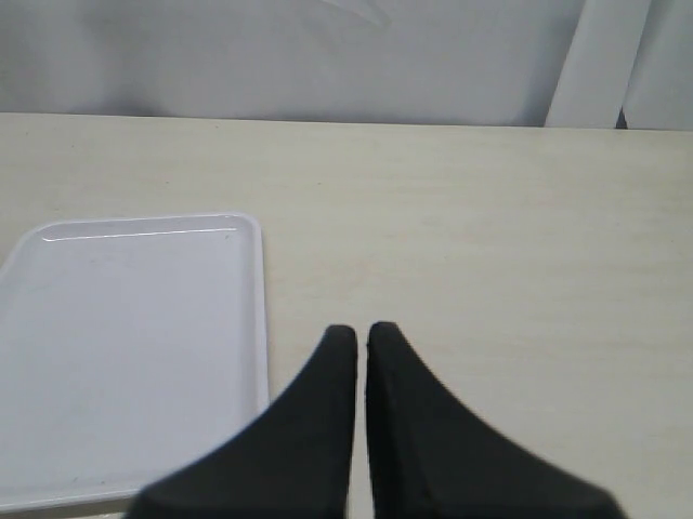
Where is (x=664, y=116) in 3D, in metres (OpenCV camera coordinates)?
(0.397, -0.153, 0.673)

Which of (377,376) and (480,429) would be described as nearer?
(480,429)

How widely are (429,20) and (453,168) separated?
18.7 cm

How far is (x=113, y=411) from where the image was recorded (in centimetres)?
32.7

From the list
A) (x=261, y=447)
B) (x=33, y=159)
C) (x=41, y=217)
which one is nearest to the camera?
(x=261, y=447)

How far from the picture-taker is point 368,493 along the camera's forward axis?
296mm

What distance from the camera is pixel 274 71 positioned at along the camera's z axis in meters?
0.68

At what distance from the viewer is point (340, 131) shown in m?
0.68

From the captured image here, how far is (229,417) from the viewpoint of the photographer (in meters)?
0.33

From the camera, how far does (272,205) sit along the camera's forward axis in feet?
1.72

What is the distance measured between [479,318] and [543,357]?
0.172 feet

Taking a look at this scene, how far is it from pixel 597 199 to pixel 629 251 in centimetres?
8.9

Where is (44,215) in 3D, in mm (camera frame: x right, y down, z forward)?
(-277, -21, 495)

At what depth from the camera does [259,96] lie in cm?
69.6

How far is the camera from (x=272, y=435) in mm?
71

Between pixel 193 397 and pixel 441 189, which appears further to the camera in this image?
pixel 441 189

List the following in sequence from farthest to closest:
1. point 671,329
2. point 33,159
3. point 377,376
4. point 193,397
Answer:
1. point 33,159
2. point 671,329
3. point 193,397
4. point 377,376

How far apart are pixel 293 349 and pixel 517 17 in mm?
493

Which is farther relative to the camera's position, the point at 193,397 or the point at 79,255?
the point at 79,255

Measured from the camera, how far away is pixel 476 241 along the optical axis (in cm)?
48.6

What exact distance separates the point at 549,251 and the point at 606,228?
0.08 m

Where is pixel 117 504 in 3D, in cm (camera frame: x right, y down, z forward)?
(-12.0, 14.0, 28.3)

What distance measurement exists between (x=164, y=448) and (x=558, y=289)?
31.5 centimetres
